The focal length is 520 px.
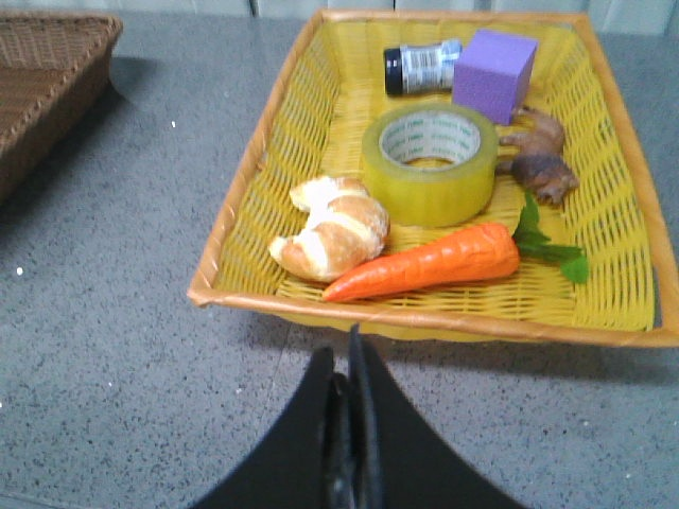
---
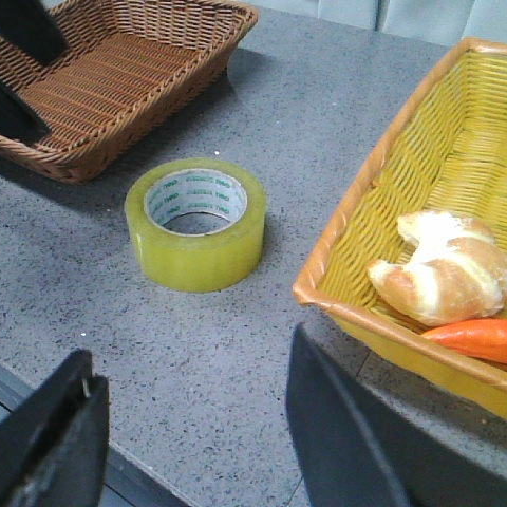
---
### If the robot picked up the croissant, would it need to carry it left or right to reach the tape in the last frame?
left

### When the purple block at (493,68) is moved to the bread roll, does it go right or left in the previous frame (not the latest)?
left

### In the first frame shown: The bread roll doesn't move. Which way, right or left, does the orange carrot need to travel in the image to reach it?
left

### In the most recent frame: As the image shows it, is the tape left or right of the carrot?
left

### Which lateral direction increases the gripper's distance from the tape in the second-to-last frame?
left

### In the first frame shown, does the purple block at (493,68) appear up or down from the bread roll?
up

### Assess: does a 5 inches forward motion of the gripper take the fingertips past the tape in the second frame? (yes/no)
no

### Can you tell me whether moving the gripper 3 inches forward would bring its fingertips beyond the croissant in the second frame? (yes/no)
no

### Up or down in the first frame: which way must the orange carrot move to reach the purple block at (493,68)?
up

